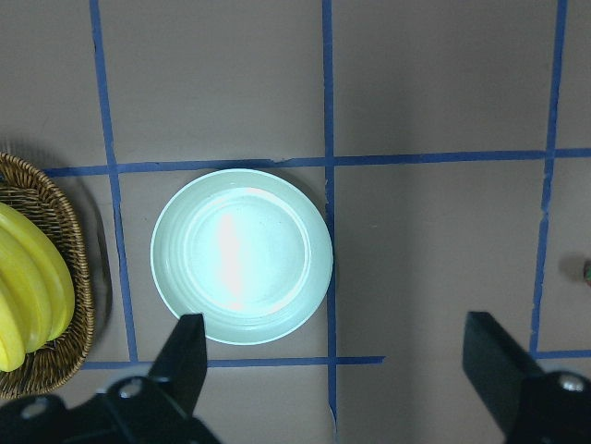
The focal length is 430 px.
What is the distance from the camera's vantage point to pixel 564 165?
471mm

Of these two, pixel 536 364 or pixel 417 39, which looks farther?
pixel 417 39

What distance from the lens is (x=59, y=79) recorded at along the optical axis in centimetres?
45.7

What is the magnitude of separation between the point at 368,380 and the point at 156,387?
46.2 centimetres

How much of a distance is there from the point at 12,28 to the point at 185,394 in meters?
0.493

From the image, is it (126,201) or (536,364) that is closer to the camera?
(536,364)

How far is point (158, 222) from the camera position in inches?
18.19

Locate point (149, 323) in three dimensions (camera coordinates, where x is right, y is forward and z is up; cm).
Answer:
(-18.2, 51.2, -12.2)

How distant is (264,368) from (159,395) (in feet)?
1.464

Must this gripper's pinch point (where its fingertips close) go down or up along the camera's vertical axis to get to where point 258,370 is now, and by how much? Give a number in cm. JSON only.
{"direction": "down", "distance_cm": 14.3}

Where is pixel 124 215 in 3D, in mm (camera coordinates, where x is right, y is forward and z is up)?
(-201, 486, 6)

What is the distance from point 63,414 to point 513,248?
0.491 meters

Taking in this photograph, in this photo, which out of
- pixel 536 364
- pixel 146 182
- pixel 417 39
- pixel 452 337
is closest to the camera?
pixel 536 364

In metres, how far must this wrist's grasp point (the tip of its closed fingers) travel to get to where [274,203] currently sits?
0.321

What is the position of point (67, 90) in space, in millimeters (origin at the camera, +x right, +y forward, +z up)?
(-251, 460, 139)

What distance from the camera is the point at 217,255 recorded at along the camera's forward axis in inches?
19.19

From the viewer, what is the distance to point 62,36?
44.9 cm

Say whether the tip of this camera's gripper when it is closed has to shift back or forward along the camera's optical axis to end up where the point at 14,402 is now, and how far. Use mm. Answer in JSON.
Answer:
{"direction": "back", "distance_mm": 65}

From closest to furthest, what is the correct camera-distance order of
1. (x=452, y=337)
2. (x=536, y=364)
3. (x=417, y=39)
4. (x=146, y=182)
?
1. (x=536, y=364)
2. (x=417, y=39)
3. (x=146, y=182)
4. (x=452, y=337)

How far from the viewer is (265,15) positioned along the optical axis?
1.452ft

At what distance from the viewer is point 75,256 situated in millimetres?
470

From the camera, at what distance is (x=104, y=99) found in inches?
18.15

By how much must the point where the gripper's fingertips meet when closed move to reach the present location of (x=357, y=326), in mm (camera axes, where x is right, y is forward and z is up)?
(53, 352, -87)

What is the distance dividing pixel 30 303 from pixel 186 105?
0.833 ft

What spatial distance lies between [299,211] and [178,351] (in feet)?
1.164

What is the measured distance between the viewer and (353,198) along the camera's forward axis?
0.480 meters
